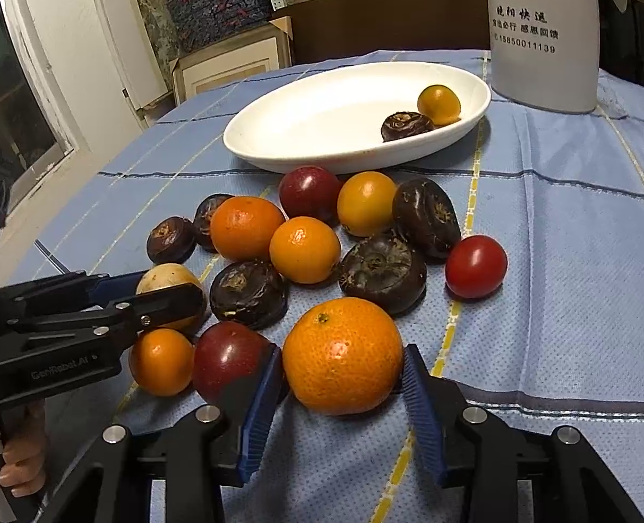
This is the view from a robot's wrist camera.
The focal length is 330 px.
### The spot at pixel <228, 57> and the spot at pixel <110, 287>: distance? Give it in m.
1.320m.

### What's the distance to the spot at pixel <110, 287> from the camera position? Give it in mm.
174mm.

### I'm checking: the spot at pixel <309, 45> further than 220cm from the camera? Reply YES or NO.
NO.

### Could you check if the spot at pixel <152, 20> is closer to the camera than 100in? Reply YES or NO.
YES.

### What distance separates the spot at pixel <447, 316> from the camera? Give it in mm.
146mm.

